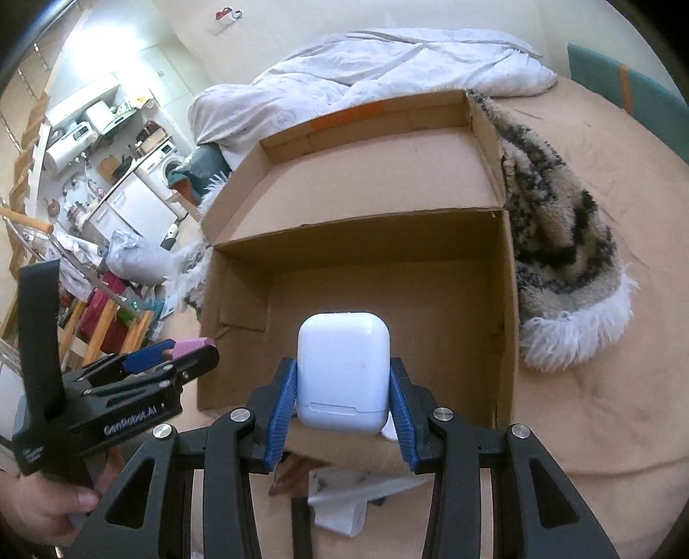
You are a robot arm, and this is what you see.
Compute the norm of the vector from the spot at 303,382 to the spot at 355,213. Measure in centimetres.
approx 13.9cm

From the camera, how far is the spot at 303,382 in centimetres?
I'd estimate 10.7cm.

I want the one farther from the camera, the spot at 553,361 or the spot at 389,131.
The spot at 389,131.

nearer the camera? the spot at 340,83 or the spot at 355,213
the spot at 355,213

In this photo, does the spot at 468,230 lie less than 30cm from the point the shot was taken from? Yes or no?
Yes

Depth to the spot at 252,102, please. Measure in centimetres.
Looks like 44.5cm.

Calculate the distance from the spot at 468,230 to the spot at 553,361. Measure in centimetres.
It's about 14.3cm.

